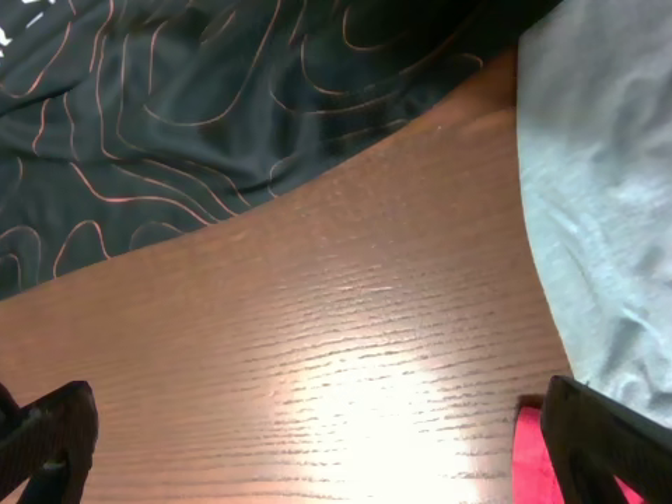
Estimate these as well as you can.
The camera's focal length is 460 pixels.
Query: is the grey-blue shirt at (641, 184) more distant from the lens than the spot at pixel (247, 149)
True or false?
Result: False
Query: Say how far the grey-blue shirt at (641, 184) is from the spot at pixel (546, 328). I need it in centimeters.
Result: Estimated: 7.1 centimeters.
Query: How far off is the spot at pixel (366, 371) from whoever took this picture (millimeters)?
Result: Approximately 227 millimeters.
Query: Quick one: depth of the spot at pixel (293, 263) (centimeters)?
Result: About 22.8 centimeters.
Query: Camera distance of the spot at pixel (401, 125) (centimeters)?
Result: 20.8 centimeters or so.
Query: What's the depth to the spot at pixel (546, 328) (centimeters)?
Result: Approximately 20.5 centimeters.
